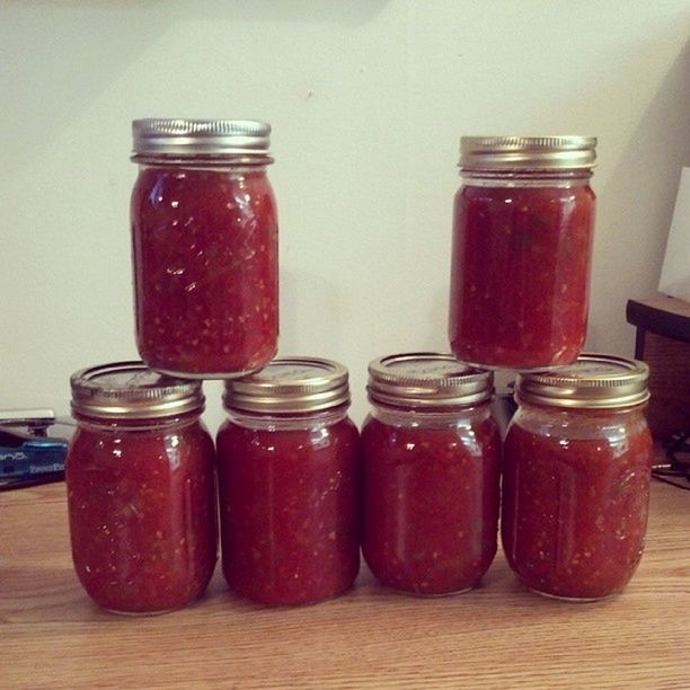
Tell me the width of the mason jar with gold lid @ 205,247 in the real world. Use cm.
7.5
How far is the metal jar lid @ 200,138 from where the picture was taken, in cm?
69.3
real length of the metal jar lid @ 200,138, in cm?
7.0
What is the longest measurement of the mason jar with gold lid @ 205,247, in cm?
13.4
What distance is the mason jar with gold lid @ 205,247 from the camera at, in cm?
70.1
